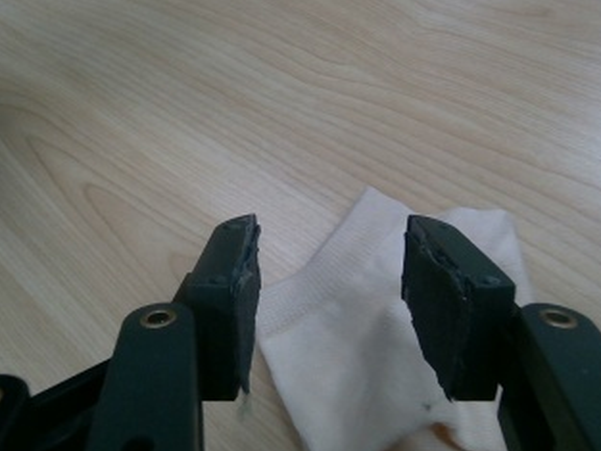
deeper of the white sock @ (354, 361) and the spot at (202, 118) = spot at (202, 118)
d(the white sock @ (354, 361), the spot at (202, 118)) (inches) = 5
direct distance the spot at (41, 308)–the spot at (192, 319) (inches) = 5
